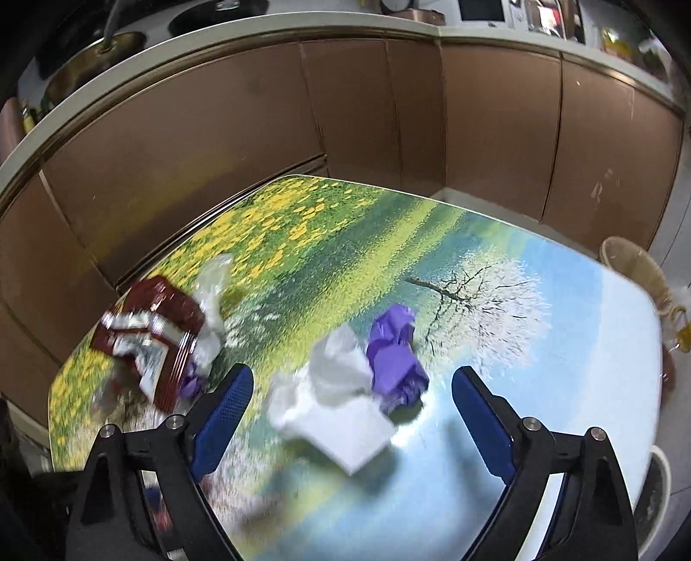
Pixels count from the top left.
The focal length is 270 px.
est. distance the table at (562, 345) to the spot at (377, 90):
29.2 inches
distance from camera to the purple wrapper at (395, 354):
5.2 inches
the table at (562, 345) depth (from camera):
5.7 inches
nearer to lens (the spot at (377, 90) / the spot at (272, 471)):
the spot at (272, 471)
